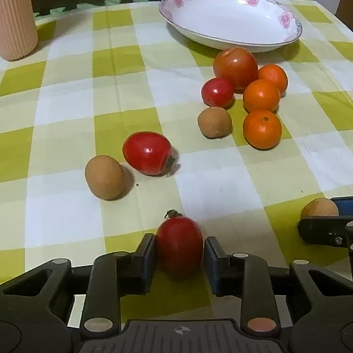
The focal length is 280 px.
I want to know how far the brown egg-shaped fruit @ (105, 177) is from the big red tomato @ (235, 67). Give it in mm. 154 millimetres
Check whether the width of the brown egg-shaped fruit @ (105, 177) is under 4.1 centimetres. Yes
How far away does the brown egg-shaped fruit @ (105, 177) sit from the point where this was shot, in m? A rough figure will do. 0.17 metres
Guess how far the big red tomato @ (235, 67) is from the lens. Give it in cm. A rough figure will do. 23 centimetres
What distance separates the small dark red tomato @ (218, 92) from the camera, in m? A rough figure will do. 0.23 metres
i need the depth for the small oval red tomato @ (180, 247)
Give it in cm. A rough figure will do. 14 centimetres
